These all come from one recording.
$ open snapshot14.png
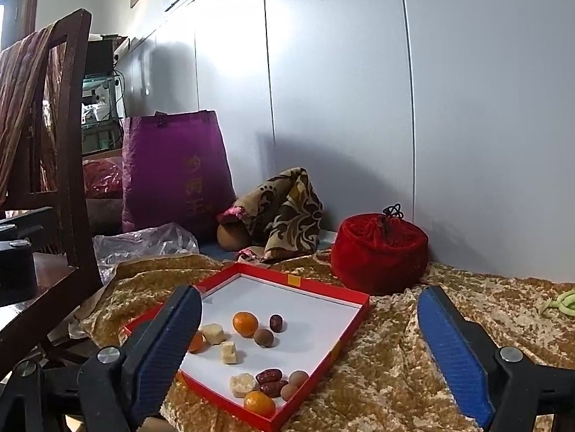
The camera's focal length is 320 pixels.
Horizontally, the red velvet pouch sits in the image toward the right.
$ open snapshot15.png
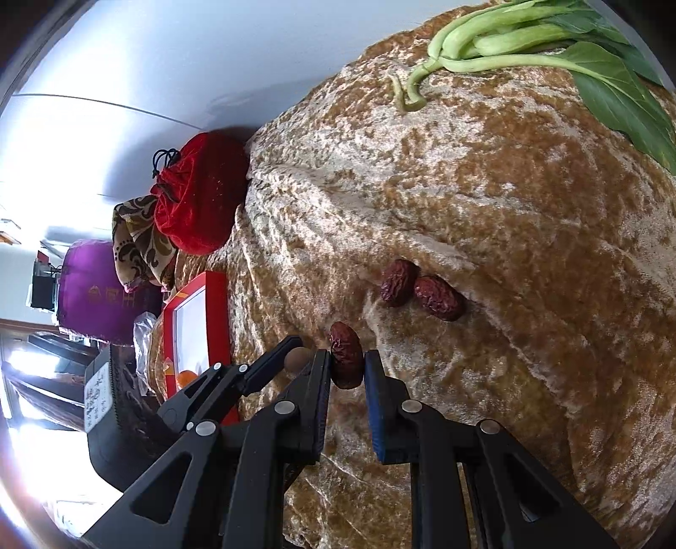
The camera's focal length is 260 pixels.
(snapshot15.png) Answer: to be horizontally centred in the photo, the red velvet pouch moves right.
